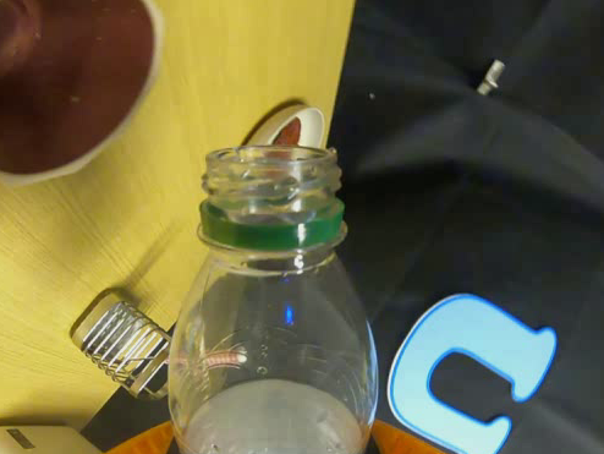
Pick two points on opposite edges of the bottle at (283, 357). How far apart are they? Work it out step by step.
Actual size ≈ 5.4 cm
Edges: (170, 357), (374, 357)
Size in the image = 374 - 170 = 204 px
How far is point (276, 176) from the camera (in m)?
0.084
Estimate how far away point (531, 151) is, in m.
0.786
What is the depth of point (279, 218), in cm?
8.5
